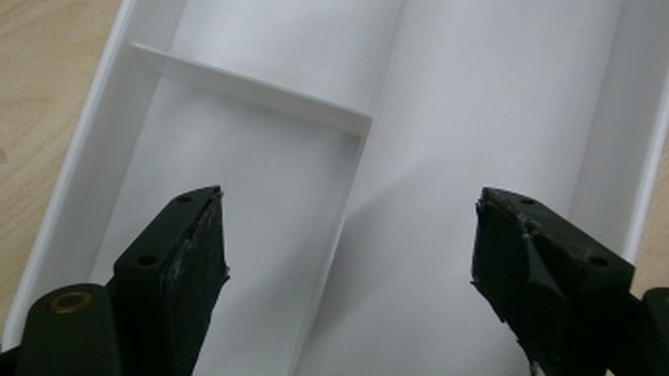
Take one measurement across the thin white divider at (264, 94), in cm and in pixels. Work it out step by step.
Real size ~ 7.6 cm
Edges: (141, 56), (368, 126)
Size in the image = sqrt((368 - 141)**2 + (126 - 56)**2) = 238 px
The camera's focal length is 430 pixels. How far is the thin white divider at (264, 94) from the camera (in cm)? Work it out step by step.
Depth = focal length * real size / size in the image = 430 * 7.6 / 238 = 13.7 cm
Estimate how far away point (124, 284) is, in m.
0.07
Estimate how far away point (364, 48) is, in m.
0.15
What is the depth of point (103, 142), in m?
0.13
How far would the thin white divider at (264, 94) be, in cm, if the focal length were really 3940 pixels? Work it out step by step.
Depth = focal length * real size / size in the image = 3940 * 7.6 / 238 = 125.8 cm
